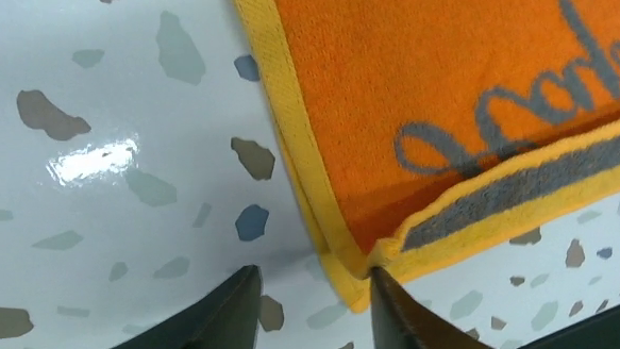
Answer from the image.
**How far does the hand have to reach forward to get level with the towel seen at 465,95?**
5.1 cm

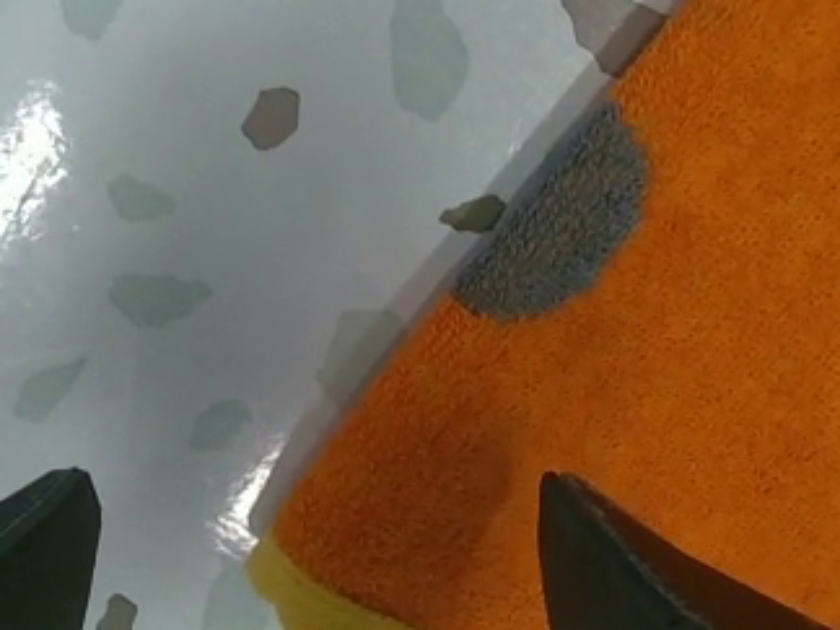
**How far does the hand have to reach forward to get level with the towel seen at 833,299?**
3.0 cm

